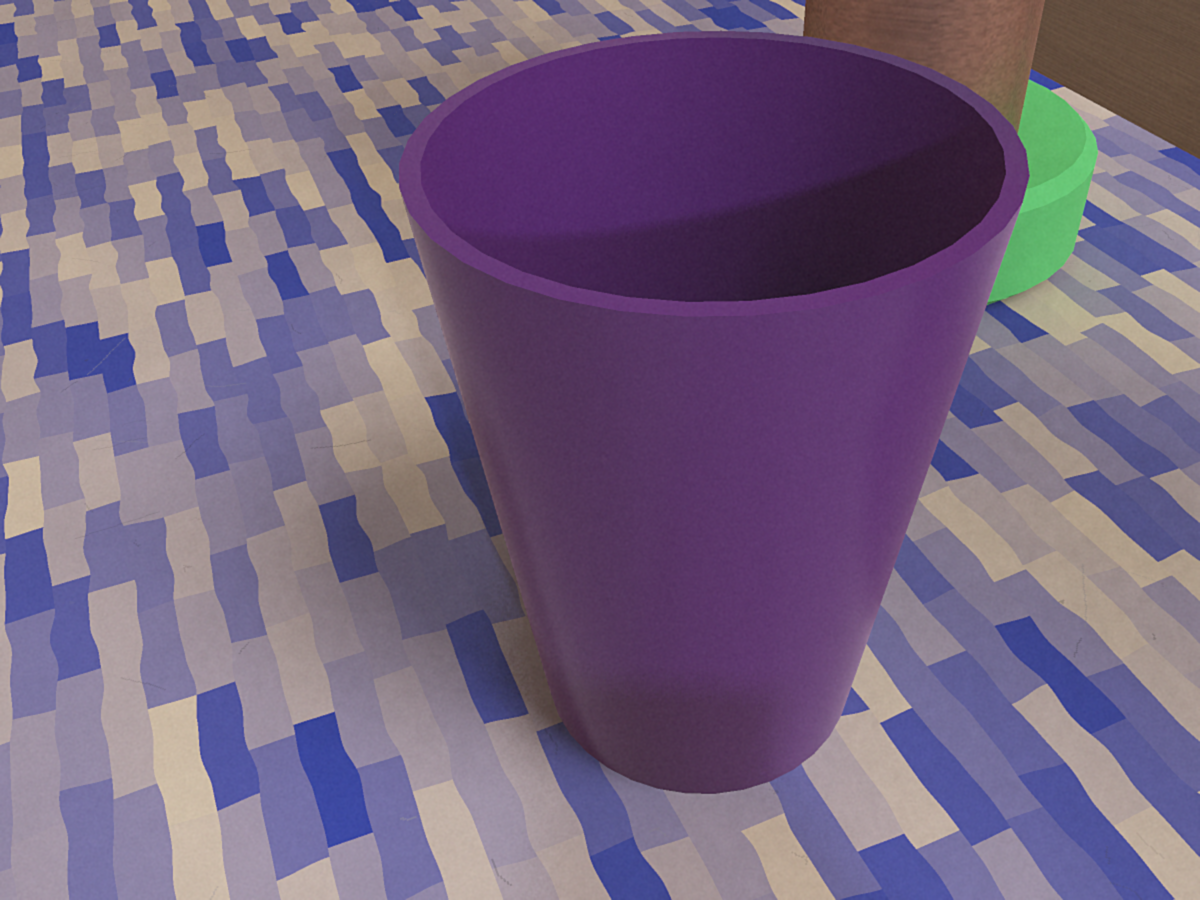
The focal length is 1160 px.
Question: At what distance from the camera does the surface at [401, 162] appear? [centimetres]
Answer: Roughly 16.3 cm.

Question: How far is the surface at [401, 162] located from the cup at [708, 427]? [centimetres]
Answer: Best guess: 5.9 cm.

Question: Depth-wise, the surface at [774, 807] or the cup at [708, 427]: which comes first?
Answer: It's the cup at [708, 427].

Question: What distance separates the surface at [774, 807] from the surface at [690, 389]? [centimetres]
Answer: Somewhere around 10.4 cm.

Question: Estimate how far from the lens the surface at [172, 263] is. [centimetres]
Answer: The camera is 36.9 cm from the surface at [172, 263].

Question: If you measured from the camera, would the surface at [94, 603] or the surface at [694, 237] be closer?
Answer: That would be the surface at [694, 237].

